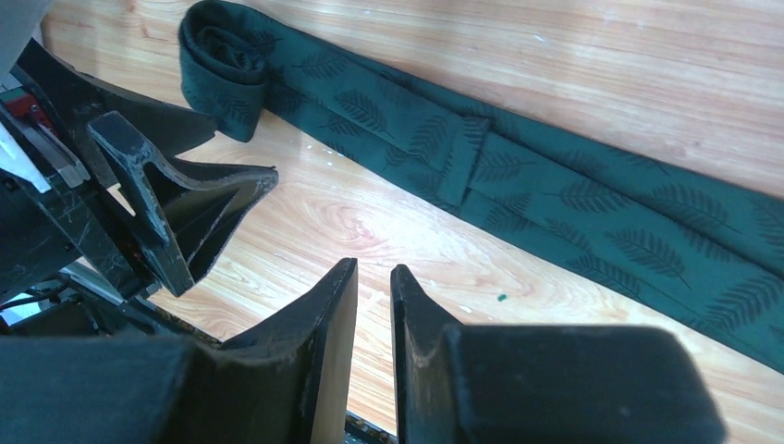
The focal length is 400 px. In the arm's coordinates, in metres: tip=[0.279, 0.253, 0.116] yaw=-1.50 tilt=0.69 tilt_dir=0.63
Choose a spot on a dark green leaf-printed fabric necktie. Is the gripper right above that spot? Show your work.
Dark green leaf-printed fabric necktie: pixel (662, 231)
Going straight down, the gripper lands at: (444, 205)
Error right in the picture ≈ 0.107 m
Error up in the picture ≈ -0.002 m
Picture right, in the arm's axes = (cos(yaw), sin(yaw)) = (cos(-1.50), sin(-1.50)) = (0.071, -0.997)
Picture up, in the arm's axes = (-sin(yaw), cos(yaw)) = (0.997, 0.071)
Move = error right * picture right + error up * picture up = 0.107 * (0.071, -0.997) + (-0.002) * (0.997, 0.071) = (0.006, -0.107) m
New position = tip + move = (0.279, 0.253) + (0.006, -0.107) = (0.285, 0.146) m
Distance to move = sqrt(0.006^2 + (-0.107)^2) = 0.107 m
Lined up (within 0.02 m)? 0.107 >= 0.02, so no
